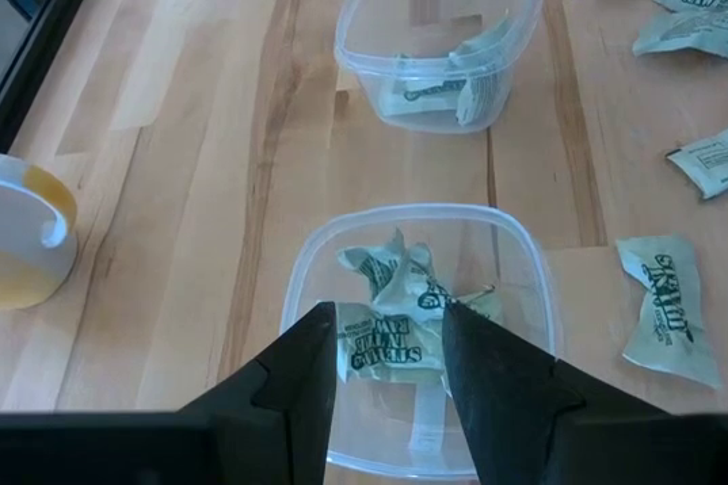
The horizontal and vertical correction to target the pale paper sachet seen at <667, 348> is 3.9 inches to the right and 1.2 inches down.
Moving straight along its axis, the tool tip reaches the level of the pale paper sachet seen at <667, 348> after 1.3 inches.
